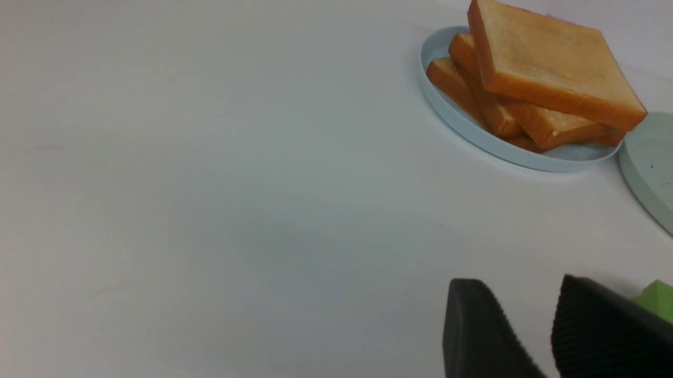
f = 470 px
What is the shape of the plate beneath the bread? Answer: The plate is round.
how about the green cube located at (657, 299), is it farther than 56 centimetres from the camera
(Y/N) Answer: N.
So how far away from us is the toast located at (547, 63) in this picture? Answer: Around 34.4 centimetres.
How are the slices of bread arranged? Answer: Stacked in an overlapping pile.
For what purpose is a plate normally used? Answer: A plate is normally used for holding or serving food.
